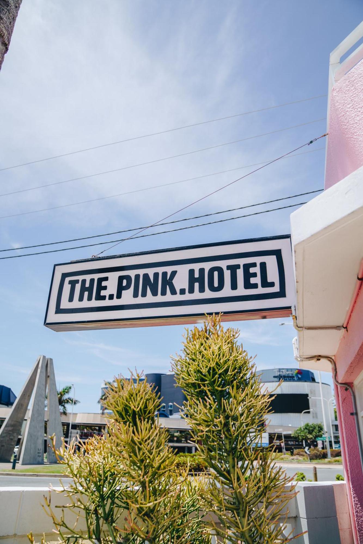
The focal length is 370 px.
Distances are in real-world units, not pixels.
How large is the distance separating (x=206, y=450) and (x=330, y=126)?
3.39m

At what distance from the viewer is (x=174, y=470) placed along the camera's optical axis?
274cm

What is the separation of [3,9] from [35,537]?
3.71 metres

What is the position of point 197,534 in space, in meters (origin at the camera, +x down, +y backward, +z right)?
(1.83, -2.58, 0.11)

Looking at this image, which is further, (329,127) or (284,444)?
(284,444)

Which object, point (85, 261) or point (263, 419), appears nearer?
point (263, 419)

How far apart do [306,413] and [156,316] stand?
85642 millimetres

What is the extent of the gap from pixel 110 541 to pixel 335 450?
213ft

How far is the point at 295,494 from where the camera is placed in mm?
2467

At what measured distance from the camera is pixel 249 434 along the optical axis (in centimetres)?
263

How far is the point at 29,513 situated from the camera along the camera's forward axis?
2.67 meters

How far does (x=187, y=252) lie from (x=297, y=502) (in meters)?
3.07

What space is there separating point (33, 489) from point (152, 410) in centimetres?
111

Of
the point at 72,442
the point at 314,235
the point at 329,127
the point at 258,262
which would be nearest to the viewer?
the point at 314,235

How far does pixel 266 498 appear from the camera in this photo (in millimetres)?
2434

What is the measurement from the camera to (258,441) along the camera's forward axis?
270 cm

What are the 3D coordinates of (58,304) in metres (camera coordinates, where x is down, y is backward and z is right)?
(0.31, -3.45, -1.14)

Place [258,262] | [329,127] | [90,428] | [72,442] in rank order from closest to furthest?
[72,442] < [258,262] < [329,127] < [90,428]

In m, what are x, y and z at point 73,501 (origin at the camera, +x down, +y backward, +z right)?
(1.49, -2.40, -0.70)

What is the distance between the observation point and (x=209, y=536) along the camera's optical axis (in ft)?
8.69

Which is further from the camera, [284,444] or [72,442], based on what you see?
[284,444]

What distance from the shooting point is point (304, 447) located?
60688 millimetres

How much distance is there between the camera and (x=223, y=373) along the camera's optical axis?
9.09 ft
